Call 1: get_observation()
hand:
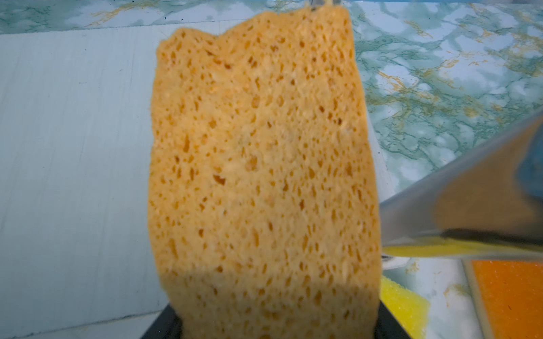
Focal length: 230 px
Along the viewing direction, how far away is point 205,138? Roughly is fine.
7 centimetres
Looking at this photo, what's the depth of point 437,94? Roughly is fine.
26 centimetres
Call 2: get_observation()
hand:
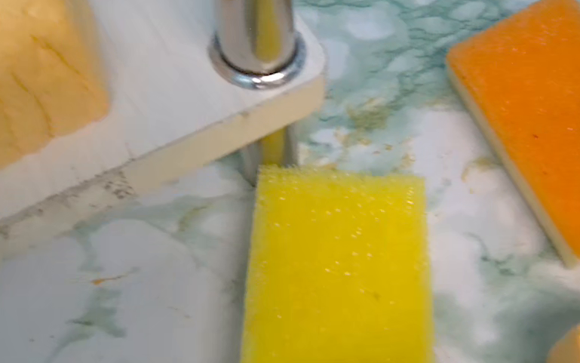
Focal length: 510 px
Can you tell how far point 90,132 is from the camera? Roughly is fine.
17 centimetres
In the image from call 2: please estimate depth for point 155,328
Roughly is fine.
20 centimetres
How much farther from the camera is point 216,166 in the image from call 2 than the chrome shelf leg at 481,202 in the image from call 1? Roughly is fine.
17 centimetres
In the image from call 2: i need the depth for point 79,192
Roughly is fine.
16 centimetres
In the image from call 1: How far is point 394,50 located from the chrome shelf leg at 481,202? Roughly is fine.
27 centimetres
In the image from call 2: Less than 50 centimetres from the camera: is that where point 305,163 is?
yes
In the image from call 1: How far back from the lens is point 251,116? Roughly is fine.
6 centimetres
